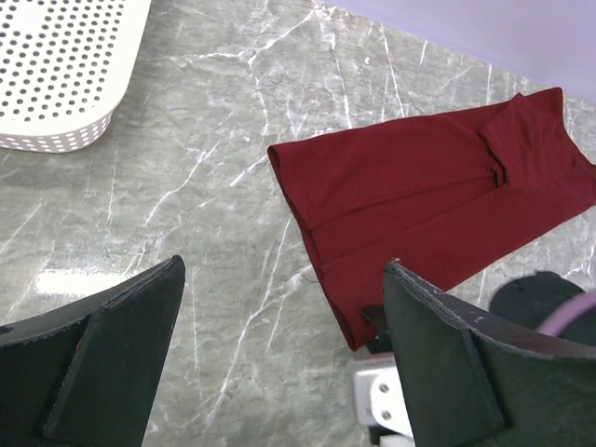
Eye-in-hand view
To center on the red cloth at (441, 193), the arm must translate right.
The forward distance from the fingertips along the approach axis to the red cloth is 11.6 inches.
